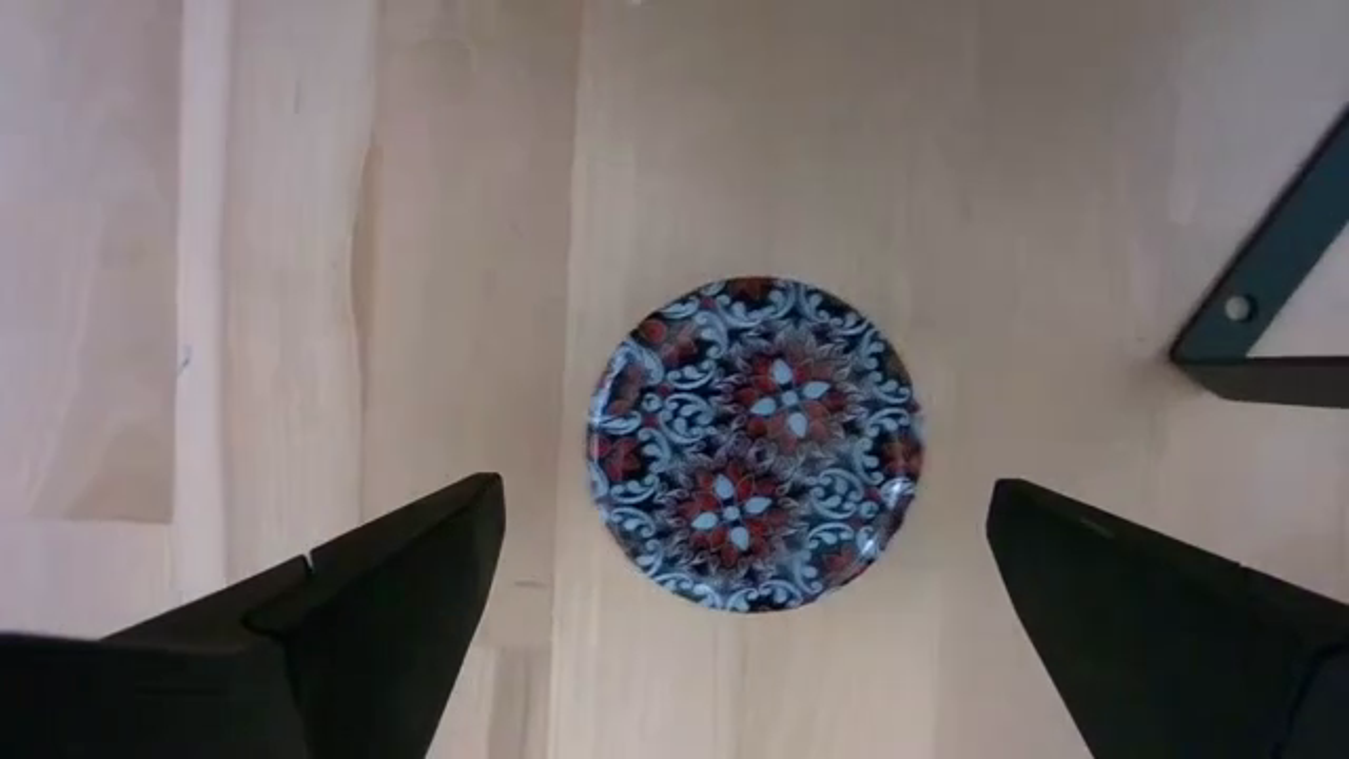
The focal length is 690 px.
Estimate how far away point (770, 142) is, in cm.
16.0
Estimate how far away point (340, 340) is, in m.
0.162
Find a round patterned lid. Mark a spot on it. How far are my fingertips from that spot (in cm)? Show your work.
Where the fingertips would meet: pixel (743, 506), depth ≈ 11.0 cm
Round patterned lid: pixel (755, 431), depth ≈ 12.1 cm
Ahead = object depth − fingertip depth = 12.1 − 11.0 = 1.1 cm
Right of the fingertips ≈ 0.3 cm
Down from the fingertips ≈ -1.1 cm
Total distance = √(ahead² + right² + down²) = √(1.1² + 0.3² + (-1.1)²) = 1.6 cm
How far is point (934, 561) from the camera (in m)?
0.164
